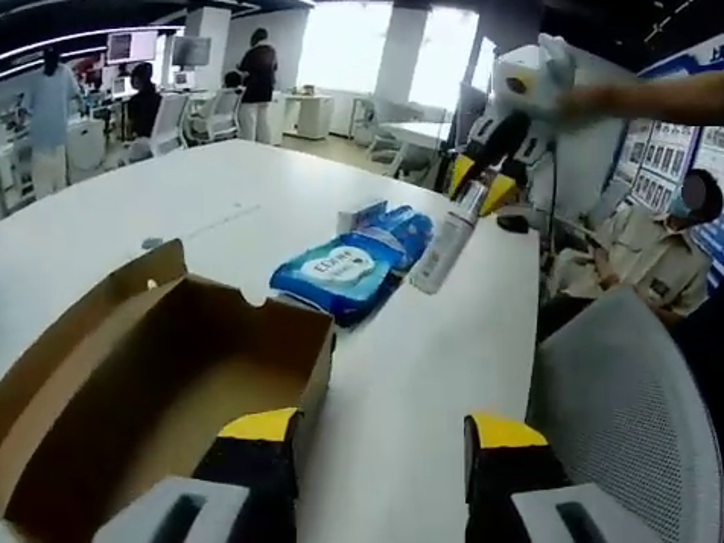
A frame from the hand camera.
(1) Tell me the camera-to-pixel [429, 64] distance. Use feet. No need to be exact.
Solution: roughly 12 feet
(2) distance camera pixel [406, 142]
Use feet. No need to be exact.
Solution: roughly 7 feet
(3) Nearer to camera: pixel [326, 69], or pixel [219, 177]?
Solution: pixel [219, 177]
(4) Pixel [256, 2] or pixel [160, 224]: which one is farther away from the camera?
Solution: pixel [256, 2]
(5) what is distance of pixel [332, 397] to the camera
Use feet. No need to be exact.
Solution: roughly 1 foot
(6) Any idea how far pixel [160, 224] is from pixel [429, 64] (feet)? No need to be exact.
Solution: roughly 14 feet
